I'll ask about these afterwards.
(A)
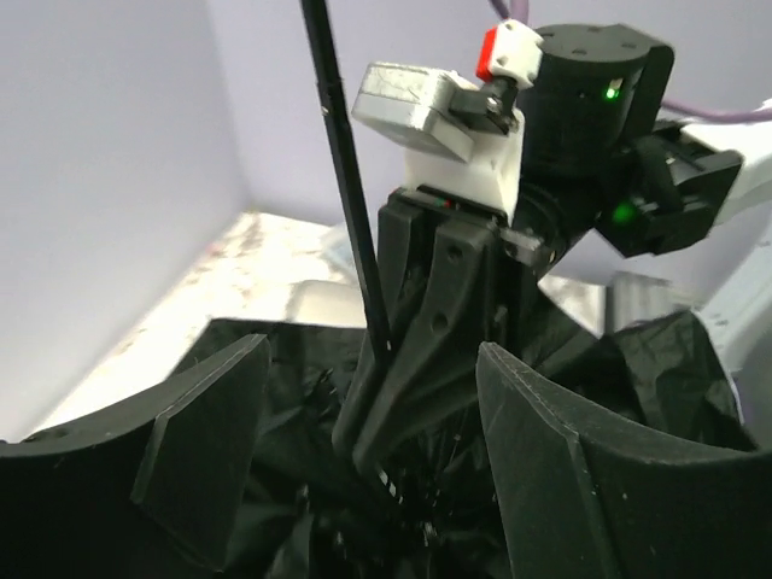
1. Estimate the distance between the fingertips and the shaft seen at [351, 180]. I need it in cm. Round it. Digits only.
6
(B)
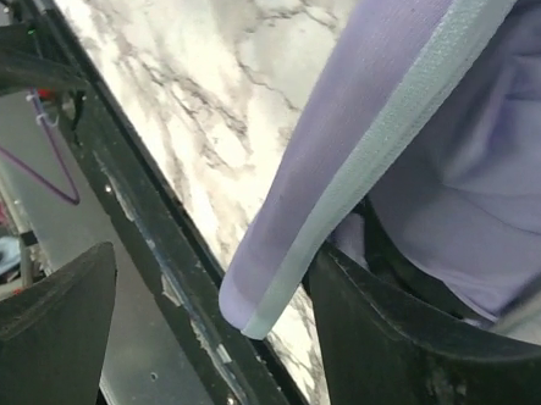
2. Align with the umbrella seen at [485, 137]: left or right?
right
